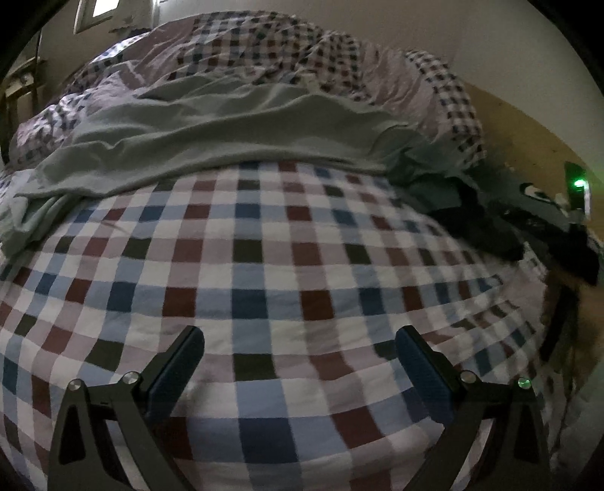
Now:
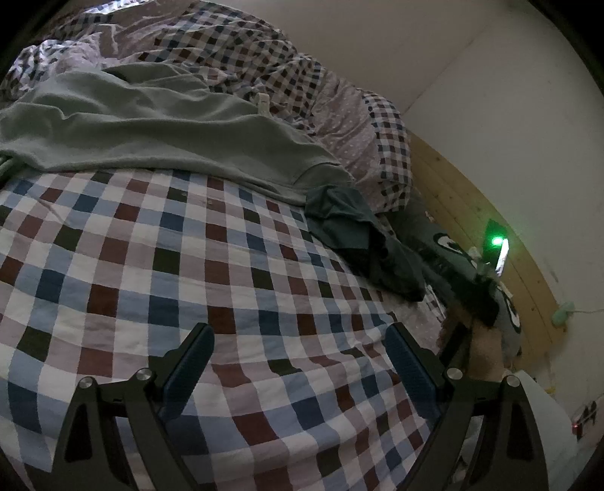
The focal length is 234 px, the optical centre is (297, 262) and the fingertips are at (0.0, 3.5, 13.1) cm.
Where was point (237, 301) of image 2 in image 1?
[333, 281]
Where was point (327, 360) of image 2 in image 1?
[438, 336]
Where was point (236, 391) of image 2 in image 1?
[337, 384]
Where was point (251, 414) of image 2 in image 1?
[353, 410]
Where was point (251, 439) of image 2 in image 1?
[351, 440]
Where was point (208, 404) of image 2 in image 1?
[302, 402]
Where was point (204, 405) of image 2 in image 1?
[298, 403]
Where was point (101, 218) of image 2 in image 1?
[170, 223]
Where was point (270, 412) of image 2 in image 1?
[376, 405]
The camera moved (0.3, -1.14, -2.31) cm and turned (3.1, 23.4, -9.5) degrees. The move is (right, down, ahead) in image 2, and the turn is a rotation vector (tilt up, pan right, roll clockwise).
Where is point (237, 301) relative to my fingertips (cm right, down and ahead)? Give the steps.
Same point in image 1: (333, 281)
Lens distortion: small
With the camera's turn undone = (333, 281) rotated by (-3.1, -23.4, 9.5) degrees = (231, 292)
Disparity in y = 292 - 301 = -9 px, too small to triangulate
Depth by eye: about 20.6 cm
Right of the camera = (x - centre x) * depth / focal length = (237 - 297) * 20.6 / 234 = -5.3 cm
Down from the camera = (y - centre y) * depth / focal length = (301 - 262) * 20.6 / 234 = 3.4 cm
Offset = (right, down, depth) - fingertips = (-5.3, 3.4, 20.6) - (0.0, 3.5, 13.1) = (-5.3, -0.1, 7.5) cm
Between the fingers? no
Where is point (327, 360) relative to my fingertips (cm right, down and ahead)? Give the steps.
Same point in image 1: (438, 336)
Lens distortion: too large to triangulate
Depth by eye: about 21.8 cm
Right of the camera: about 3.1 cm
Down from the camera: about 9.9 cm
Offset = (right, down, depth) - fingertips = (3.1, 9.9, 21.8) - (0.0, 3.5, 13.1) = (3.1, 6.4, 8.7) cm
Between the fingers? no
